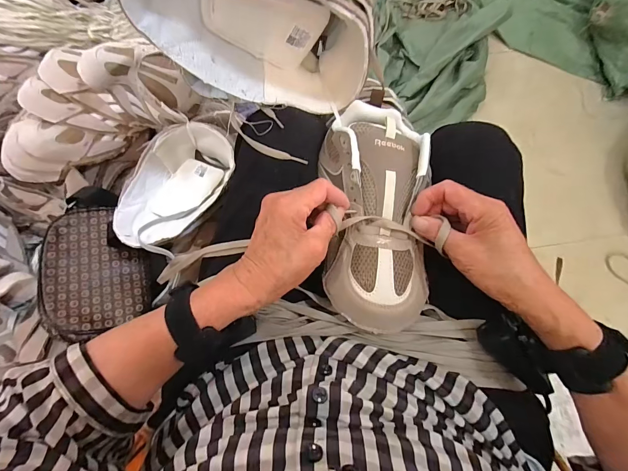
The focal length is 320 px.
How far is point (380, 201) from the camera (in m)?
0.310
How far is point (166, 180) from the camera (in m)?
0.526
